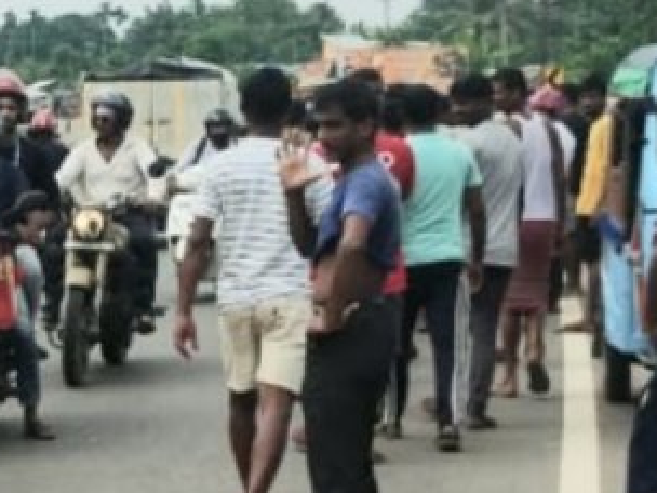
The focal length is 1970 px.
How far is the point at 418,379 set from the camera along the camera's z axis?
44.3 ft

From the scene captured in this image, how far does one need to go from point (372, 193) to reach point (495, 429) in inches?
175

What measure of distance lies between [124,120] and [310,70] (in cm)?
6568

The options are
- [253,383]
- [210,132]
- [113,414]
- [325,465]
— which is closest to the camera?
[325,465]

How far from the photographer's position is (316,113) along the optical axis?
23.8ft

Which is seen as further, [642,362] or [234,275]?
[642,362]

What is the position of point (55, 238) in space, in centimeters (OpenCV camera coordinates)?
(-193, -5, 1388)

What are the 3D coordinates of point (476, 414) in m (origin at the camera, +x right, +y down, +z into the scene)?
(0.82, 0.94, 11.23)

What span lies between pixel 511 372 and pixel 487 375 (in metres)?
1.40

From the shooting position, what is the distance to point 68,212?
1349 centimetres

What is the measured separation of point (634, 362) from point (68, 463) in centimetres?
385

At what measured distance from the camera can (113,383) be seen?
523 inches

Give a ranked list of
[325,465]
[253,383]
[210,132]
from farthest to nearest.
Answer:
[210,132] > [253,383] > [325,465]

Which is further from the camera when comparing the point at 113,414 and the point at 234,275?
the point at 113,414

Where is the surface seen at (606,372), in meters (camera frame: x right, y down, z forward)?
(1.70, 0.78, 12.52)

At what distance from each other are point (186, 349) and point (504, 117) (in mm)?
4267

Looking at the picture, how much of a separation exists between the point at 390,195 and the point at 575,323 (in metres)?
9.81

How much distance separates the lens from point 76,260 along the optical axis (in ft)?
42.0

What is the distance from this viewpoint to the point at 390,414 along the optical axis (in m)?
11.4

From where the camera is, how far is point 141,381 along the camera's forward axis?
13.4 m

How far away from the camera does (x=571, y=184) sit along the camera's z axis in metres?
14.9

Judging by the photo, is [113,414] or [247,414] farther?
[113,414]

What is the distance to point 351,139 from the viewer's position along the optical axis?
7.09m
